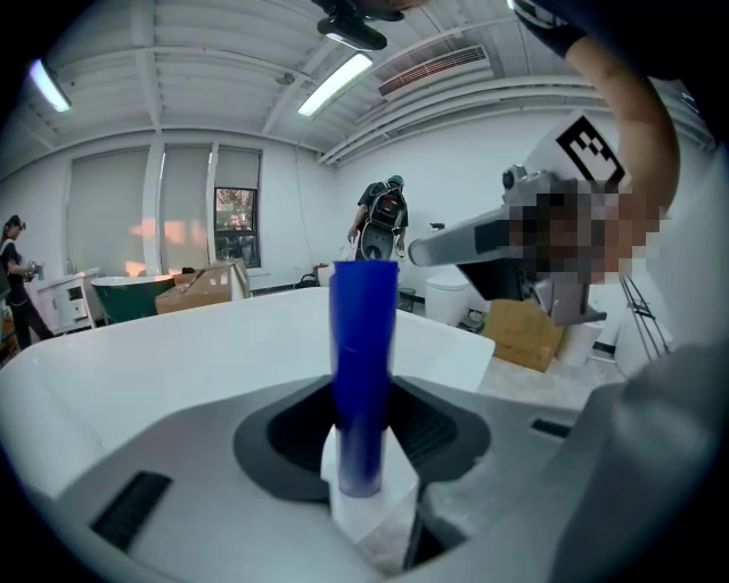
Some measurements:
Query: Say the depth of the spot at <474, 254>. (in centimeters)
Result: 10.4
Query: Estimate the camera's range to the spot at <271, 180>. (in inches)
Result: 98.0
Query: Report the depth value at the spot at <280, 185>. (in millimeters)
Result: 2610
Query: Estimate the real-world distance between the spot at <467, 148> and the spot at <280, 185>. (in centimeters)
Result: 293.9
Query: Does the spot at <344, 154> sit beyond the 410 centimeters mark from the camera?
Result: nope
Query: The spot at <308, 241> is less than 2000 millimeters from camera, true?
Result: nope
